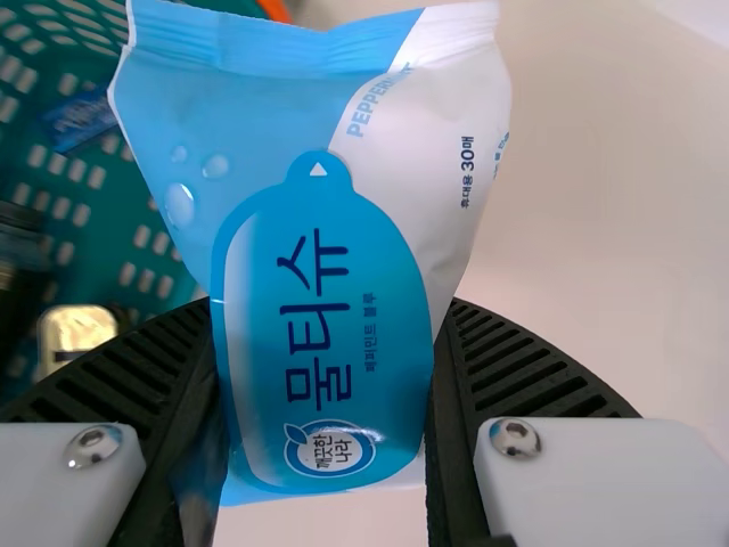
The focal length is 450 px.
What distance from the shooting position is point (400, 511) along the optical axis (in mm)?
310

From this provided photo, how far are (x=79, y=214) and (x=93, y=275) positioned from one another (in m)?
0.057

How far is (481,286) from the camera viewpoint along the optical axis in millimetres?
323

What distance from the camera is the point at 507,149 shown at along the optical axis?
0.328 metres

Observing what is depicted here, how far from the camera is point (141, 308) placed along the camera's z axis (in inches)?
16.16

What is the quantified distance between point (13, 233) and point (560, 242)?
42.9 centimetres

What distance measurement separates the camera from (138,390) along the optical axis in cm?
8.4

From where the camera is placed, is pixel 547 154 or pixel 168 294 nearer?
pixel 547 154

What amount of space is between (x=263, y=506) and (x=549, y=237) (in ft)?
0.912

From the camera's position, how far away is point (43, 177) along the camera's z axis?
1.304 feet

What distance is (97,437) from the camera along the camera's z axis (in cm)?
6.7

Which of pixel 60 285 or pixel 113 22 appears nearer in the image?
pixel 113 22

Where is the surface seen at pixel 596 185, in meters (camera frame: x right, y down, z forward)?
(0.180, -0.063, 0.342)

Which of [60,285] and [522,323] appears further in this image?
[60,285]

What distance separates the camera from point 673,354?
0.355 m

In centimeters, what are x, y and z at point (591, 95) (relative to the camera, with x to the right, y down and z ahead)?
(17.7, -13.3, 34.3)
